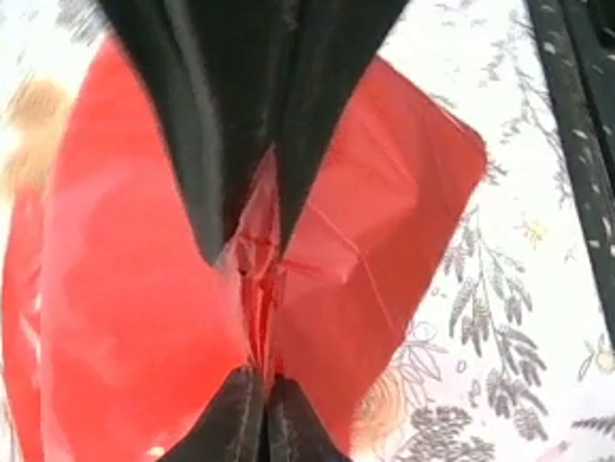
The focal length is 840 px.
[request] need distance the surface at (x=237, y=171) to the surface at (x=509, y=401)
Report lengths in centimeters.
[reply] That's roughly 24.8 centimeters.
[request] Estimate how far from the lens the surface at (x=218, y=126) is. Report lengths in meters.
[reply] I'd say 0.101 meters.
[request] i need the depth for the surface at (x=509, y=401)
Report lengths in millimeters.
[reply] Depth: 329 millimeters.
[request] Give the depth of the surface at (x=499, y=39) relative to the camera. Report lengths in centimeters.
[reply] 41.5 centimeters, roughly.
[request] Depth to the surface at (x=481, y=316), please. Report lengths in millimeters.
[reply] Maybe 346 millimeters.
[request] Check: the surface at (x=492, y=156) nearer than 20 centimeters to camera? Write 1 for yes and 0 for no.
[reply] 0
